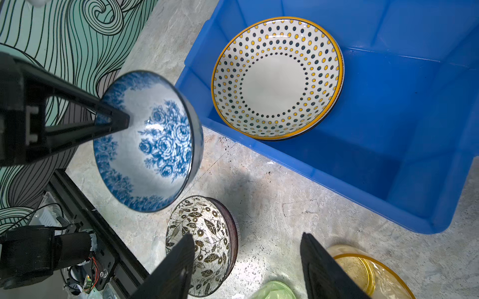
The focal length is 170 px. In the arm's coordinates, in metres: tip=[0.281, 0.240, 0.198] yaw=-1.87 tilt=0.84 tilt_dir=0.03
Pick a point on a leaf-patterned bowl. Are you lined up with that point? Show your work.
Leaf-patterned bowl: pixel (207, 227)
Where the gripper would land if lowered vertically: (286, 218)
Error right in the picture ≈ -0.127 m
Error up in the picture ≈ -0.014 m
Picture right, in the arm's axes = (cos(yaw), sin(yaw)) = (cos(-1.87), sin(-1.87)) = (-0.295, -0.956)
Picture up, in the arm's axes = (-sin(yaw), cos(yaw)) = (0.956, -0.295)
Move = error right * picture right + error up * picture up = -0.127 * (-0.295, -0.956) + (-0.014) * (0.956, -0.295) = (0.024, 0.126) m
Target = tip + move = (0.281, 0.240) + (0.024, 0.126) = (0.305, 0.366) m
Length of the move = sqrt(0.024^2 + 0.126^2) = 0.128 m
Lined up (within 0.02 m)? 0.128 >= 0.02, so no
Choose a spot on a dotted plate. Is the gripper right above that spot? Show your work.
Dotted plate: pixel (274, 77)
Where the gripper would land if lowered vertically: (286, 218)
Error right in the picture ≈ 0.004 m
Error up in the picture ≈ 0.216 m
Picture right, in the arm's axes = (cos(yaw), sin(yaw)) = (cos(-1.87), sin(-1.87)) = (-0.295, -0.956)
Picture up, in the arm's axes = (-sin(yaw), cos(yaw)) = (0.956, -0.295)
Move = error right * picture right + error up * picture up = 0.004 * (-0.295, -0.956) + 0.216 * (0.956, -0.295) = (0.205, -0.068) m
Target = tip + move = (0.281, 0.240) + (0.205, -0.068) = (0.486, 0.172) m
Length of the move = sqrt(0.205^2 + (-0.068)^2) = 0.216 m
Lined up (within 0.02 m)? 0.216 >= 0.02, so no
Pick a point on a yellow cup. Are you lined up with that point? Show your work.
Yellow cup: pixel (373, 274)
Where the gripper would land if lowered vertically: (286, 218)
Error right in the picture ≈ 0.104 m
Error up in the picture ≈ -0.062 m
Picture right, in the arm's axes = (cos(yaw), sin(yaw)) = (cos(-1.87), sin(-1.87)) = (-0.295, -0.956)
Picture up, in the arm's axes = (-sin(yaw), cos(yaw)) = (0.956, -0.295)
Move = error right * picture right + error up * picture up = 0.104 * (-0.295, -0.956) + (-0.062) * (0.956, -0.295) = (-0.090, -0.081) m
Target = tip + move = (0.281, 0.240) + (-0.090, -0.081) = (0.191, 0.159) m
Length of the move = sqrt((-0.090)^2 + (-0.081)^2) = 0.121 m
Lined up (within 0.02 m)? 0.121 >= 0.02, so no
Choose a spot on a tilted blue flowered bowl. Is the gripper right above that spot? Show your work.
Tilted blue flowered bowl: pixel (155, 155)
Where the gripper would land if lowered vertically: (286, 218)
Error right in the picture ≈ -0.127 m
Error up in the picture ≈ 0.072 m
Picture right, in the arm's axes = (cos(yaw), sin(yaw)) = (cos(-1.87), sin(-1.87)) = (-0.295, -0.956)
Picture up, in the arm's axes = (-sin(yaw), cos(yaw)) = (0.956, -0.295)
Move = error right * picture right + error up * picture up = -0.127 * (-0.295, -0.956) + 0.072 * (0.956, -0.295) = (0.106, 0.100) m
Target = tip + move = (0.281, 0.240) + (0.106, 0.100) = (0.387, 0.340) m
Length of the move = sqrt(0.106^2 + 0.100^2) = 0.146 m
Lined up (within 0.02 m)? 0.146 >= 0.02, so no
